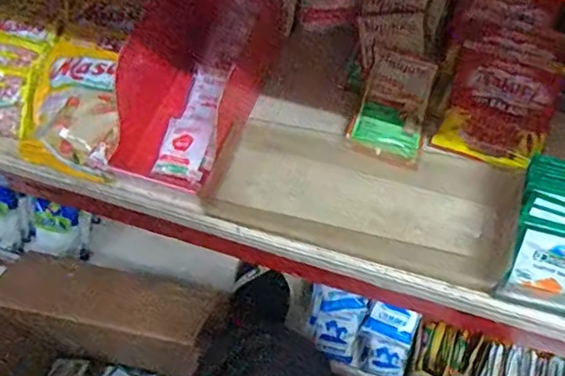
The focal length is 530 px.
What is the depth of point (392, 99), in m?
0.593
